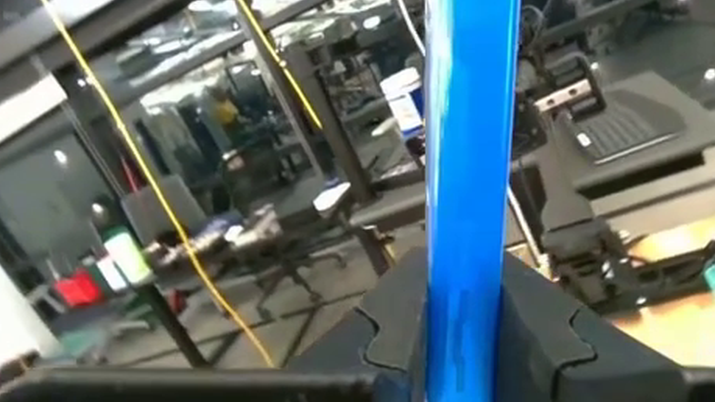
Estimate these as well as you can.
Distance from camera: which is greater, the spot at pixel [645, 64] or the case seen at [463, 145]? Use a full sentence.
From the camera's viewpoint, the farther of the spot at pixel [645, 64] and the case seen at [463, 145] is the spot at pixel [645, 64].

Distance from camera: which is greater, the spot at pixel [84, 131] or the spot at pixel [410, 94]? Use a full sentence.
From the camera's viewpoint, the farther of the spot at pixel [84, 131] and the spot at pixel [410, 94] is the spot at pixel [84, 131].

